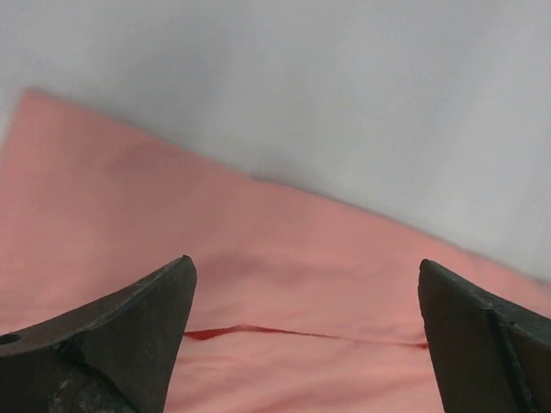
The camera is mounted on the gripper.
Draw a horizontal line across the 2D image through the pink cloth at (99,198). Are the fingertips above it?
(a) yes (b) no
(b) no

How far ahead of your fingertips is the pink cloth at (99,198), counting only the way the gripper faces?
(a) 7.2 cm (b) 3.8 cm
(a) 7.2 cm

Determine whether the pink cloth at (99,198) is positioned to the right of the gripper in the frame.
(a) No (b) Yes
(a) No

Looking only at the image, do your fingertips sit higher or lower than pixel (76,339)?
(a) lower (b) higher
(b) higher

